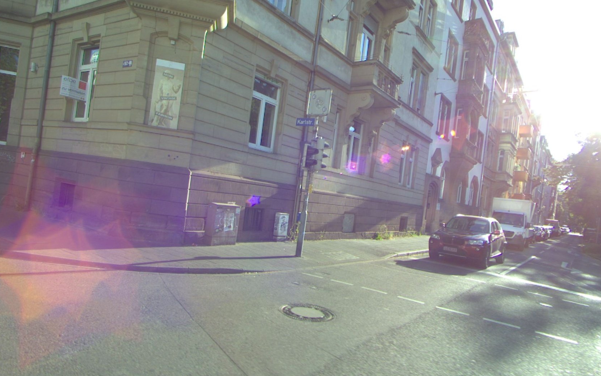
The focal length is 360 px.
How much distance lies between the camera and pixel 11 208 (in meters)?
10.1

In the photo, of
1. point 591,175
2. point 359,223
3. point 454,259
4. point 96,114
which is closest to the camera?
point 96,114

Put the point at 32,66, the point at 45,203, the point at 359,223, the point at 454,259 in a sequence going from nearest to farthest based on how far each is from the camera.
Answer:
the point at 45,203 → the point at 32,66 → the point at 454,259 → the point at 359,223

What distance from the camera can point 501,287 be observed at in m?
8.50

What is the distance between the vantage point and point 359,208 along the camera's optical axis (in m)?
14.5

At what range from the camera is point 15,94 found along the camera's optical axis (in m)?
10.6

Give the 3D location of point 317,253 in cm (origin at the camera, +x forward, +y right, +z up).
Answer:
(976, 45, -175)

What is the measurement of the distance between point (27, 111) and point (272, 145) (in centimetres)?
742

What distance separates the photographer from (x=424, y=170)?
20.7 m

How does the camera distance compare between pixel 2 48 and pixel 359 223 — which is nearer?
pixel 2 48

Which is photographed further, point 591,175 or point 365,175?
point 591,175

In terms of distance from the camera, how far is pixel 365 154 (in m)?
14.8

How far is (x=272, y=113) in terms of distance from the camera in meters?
11.1

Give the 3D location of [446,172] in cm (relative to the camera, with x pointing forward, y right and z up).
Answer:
(2432, 988, 99)

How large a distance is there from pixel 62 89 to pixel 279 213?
6647 mm

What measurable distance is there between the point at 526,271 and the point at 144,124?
12.7 meters

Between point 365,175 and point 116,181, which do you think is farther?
point 365,175

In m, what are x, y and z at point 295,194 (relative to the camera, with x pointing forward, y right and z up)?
(11.43, -0.16, -0.20)

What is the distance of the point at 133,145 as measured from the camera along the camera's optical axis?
795cm

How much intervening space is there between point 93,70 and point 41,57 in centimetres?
230

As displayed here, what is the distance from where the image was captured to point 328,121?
1251 cm

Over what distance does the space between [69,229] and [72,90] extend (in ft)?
12.6

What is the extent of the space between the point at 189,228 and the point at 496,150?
35.3 meters
